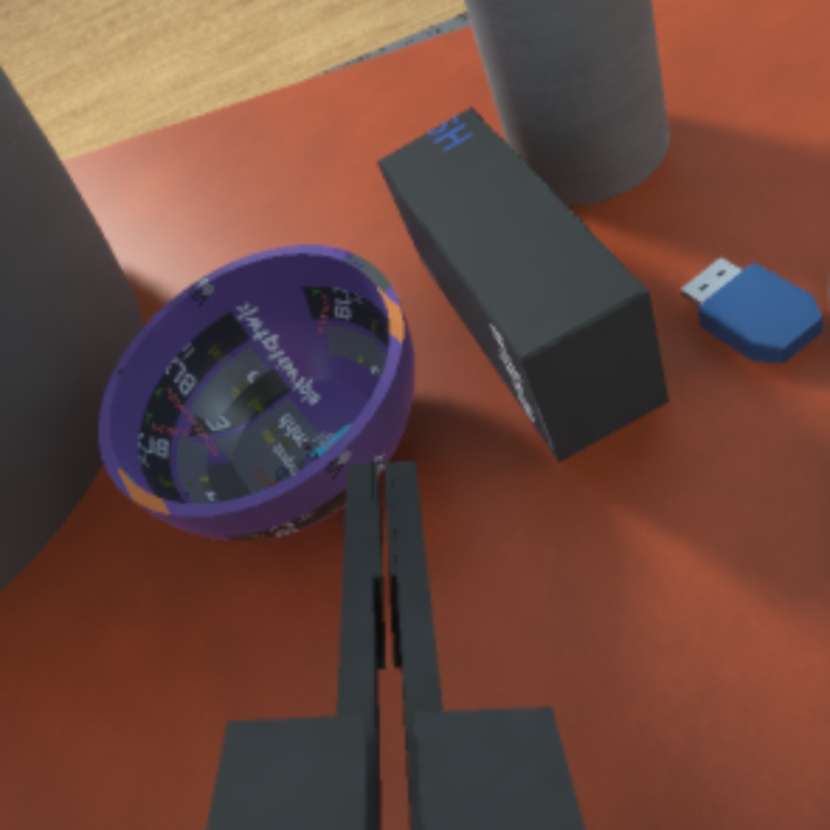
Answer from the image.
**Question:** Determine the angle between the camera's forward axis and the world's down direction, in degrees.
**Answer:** 40

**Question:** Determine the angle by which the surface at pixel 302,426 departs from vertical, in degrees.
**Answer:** 90

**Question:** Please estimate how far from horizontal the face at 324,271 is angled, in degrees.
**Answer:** 84

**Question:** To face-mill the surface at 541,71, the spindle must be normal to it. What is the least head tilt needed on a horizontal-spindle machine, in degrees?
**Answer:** 0

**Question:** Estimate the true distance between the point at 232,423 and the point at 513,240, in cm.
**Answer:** 10

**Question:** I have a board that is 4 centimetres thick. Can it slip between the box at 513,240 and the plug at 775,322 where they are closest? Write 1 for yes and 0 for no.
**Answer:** 0

